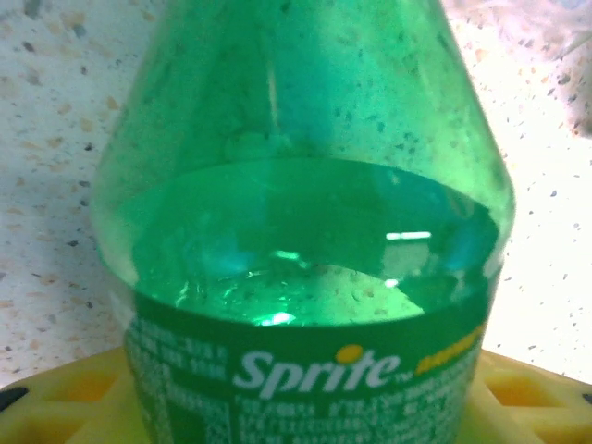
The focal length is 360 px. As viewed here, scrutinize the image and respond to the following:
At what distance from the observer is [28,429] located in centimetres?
5.9

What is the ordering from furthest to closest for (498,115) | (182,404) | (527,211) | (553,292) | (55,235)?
(553,292) > (527,211) > (498,115) > (55,235) > (182,404)

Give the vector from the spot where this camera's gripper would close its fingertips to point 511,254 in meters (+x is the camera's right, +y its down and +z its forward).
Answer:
(0.078, -0.022, 0.039)

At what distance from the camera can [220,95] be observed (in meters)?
0.071

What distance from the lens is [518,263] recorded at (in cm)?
13.5

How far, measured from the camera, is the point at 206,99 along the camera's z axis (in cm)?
7.1

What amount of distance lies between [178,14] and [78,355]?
0.279ft

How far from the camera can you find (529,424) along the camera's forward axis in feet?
0.181

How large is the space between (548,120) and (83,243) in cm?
13.6

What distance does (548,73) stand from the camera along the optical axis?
0.104 metres

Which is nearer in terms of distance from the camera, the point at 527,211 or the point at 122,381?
the point at 122,381

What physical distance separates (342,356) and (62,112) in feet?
0.226

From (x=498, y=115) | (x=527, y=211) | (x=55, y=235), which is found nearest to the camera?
(x=55, y=235)

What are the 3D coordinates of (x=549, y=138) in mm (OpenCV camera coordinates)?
(82, -27, 115)

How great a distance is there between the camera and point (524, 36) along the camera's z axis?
0.317ft

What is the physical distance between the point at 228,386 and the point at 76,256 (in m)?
0.055

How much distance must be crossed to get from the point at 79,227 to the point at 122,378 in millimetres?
34

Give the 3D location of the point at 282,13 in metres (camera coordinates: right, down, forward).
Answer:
(-0.003, -0.041, 0.070)

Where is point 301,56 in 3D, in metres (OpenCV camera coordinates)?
(0.001, -0.033, 0.073)

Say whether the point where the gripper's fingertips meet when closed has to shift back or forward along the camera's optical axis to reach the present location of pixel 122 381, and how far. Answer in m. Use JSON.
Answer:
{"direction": "back", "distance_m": 0.026}

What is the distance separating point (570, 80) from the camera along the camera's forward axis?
0.108m

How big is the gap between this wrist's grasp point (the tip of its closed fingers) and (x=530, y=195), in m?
0.095

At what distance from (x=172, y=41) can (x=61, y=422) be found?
7.0 centimetres

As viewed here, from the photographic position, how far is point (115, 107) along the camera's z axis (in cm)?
7.3

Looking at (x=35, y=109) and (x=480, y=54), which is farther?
(x=480, y=54)

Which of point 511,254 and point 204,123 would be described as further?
point 511,254

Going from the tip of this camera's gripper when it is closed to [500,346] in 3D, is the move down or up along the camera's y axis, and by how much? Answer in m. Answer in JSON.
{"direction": "down", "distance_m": 0.020}
